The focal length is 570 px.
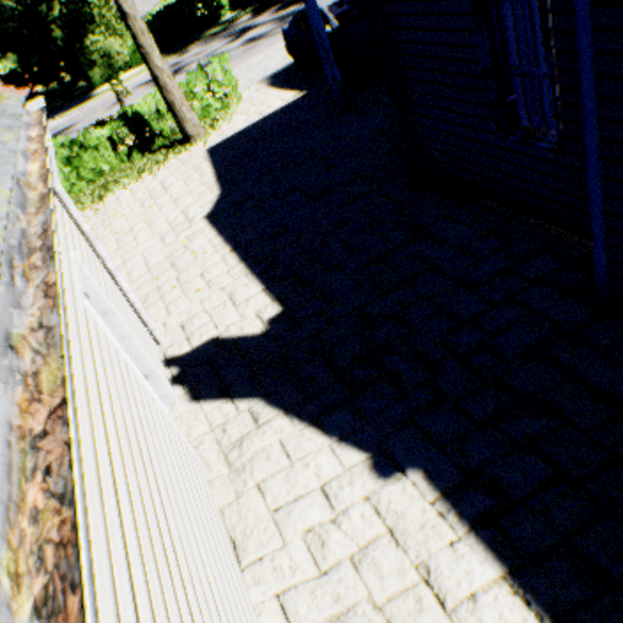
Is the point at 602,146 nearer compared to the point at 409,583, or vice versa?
the point at 409,583

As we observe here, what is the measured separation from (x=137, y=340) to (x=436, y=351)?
327cm

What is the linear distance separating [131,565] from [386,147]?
911 cm

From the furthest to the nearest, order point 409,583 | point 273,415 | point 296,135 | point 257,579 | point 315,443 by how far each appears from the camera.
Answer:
point 296,135
point 273,415
point 315,443
point 257,579
point 409,583

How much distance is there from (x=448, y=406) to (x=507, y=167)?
3.27 m

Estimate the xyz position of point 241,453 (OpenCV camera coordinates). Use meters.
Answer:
(-0.74, 1.48, 5.76)

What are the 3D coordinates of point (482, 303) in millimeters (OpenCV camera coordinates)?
(1793, -75, 6320)

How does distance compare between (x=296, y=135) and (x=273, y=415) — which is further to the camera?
(x=296, y=135)

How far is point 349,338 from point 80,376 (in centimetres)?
375

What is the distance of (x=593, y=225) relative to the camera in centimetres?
533

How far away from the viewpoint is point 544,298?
6069 millimetres

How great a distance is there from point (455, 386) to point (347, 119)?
26.7 feet

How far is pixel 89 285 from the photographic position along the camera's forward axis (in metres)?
5.74

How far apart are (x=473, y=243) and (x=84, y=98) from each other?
27741 millimetres

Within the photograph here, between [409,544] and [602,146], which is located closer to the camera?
[409,544]

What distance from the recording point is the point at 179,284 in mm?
9170

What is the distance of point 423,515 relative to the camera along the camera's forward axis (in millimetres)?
4592

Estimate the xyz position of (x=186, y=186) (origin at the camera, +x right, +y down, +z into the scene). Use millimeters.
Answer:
(-2859, -2815, 12695)

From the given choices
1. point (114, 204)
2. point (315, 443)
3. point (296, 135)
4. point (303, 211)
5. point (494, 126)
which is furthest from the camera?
point (114, 204)

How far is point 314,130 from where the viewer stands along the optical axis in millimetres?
12410

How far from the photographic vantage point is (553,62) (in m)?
5.62

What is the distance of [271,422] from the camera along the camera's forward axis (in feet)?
19.6

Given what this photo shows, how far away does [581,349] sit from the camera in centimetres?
540
